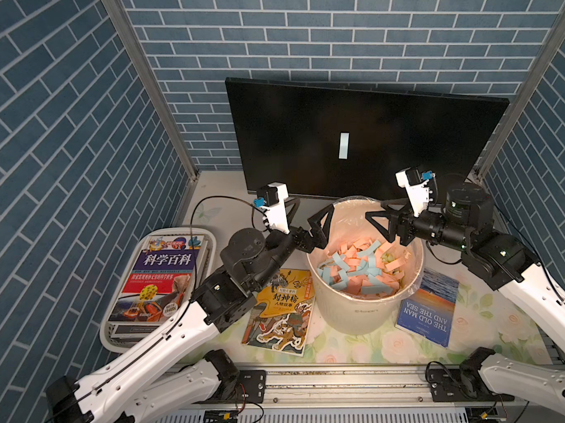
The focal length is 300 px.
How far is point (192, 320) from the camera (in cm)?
46.6
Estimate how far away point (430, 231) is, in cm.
56.0
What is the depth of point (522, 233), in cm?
103.0
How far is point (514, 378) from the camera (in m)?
0.57
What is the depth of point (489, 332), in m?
0.85
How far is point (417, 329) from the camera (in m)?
0.83
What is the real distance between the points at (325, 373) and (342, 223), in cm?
38.8
